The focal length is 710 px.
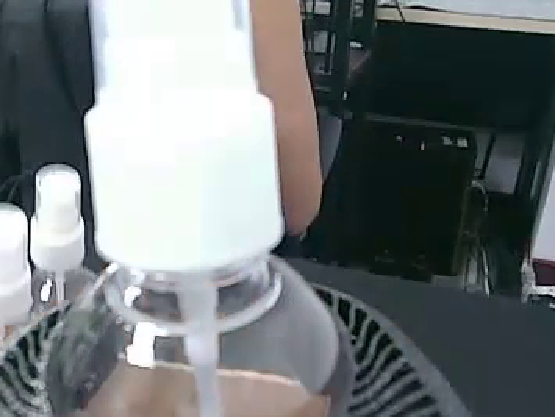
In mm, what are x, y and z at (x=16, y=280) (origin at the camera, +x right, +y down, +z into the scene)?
(-97, 27, 261)

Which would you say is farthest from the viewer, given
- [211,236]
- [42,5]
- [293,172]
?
[293,172]

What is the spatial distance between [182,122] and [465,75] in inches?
68.18

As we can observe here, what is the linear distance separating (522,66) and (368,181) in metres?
0.446

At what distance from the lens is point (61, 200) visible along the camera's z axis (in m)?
0.286

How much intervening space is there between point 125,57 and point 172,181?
0.017m

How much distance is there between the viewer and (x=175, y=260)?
9.5cm

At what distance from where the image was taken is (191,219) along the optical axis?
0.306ft

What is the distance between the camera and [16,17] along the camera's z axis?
600mm

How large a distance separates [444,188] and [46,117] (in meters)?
1.272

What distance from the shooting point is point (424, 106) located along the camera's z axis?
179.2 centimetres

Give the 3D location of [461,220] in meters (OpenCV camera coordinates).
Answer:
(0.451, 0.030, 1.771)

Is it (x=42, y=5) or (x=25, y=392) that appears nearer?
(x=25, y=392)

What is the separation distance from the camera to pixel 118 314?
0.340 ft

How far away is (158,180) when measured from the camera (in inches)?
3.59

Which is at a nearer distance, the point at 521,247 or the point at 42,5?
the point at 42,5

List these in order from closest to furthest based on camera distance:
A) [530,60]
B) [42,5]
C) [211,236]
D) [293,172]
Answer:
[211,236] → [42,5] → [293,172] → [530,60]

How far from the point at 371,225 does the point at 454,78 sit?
41.1 cm

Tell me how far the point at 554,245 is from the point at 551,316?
1.408 m

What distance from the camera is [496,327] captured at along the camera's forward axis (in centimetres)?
43.3

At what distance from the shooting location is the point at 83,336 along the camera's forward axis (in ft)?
0.346

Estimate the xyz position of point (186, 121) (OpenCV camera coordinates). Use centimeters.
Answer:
(-1.2, -1.1, 8.9)

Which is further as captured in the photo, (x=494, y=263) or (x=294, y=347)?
(x=494, y=263)
